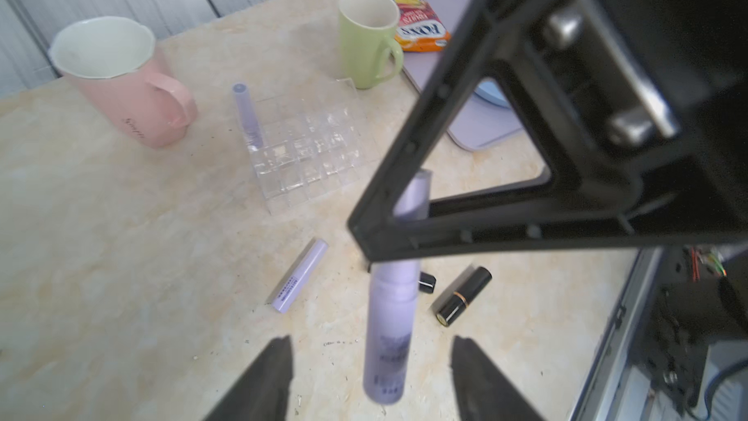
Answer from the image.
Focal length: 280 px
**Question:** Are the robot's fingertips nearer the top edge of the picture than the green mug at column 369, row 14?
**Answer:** no

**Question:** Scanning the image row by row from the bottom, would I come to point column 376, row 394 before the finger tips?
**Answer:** yes

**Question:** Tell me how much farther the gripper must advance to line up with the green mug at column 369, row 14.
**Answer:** 38.9 cm

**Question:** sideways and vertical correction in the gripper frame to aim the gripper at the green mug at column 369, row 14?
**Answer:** right 0.9 cm, up 11.8 cm

